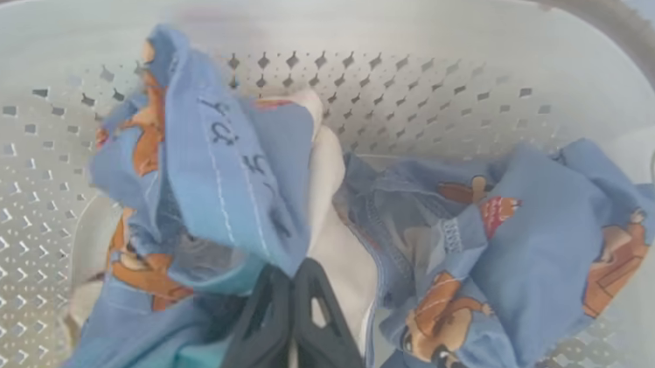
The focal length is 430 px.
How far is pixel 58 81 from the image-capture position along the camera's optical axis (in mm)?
152

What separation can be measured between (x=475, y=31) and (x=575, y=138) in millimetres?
65

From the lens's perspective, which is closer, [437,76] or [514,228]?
[514,228]

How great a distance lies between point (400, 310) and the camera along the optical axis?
17.7 centimetres

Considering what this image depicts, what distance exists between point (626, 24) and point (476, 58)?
53mm

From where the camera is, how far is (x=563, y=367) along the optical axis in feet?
0.68

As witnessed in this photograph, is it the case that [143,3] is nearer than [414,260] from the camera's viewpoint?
Yes

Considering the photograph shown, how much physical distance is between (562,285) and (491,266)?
22mm

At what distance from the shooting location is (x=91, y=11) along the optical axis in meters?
0.13

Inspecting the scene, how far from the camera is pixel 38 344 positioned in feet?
0.57

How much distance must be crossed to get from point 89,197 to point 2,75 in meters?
0.09

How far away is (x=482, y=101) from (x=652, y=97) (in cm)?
6.6

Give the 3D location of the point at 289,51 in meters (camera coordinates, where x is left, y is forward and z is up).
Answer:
(0.015, 0.176, 0.053)

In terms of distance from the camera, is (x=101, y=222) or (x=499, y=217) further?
(x=101, y=222)

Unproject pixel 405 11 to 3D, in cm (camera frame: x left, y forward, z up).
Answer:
(-2.9, 16.4, 6.4)

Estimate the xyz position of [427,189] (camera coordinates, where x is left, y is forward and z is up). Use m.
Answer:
(-0.049, 0.217, -0.003)

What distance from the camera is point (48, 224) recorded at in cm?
18.8

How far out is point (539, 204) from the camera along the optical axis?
153mm

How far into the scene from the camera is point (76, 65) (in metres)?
0.15

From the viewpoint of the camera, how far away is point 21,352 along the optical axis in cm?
16.5

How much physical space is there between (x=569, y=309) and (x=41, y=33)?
195mm
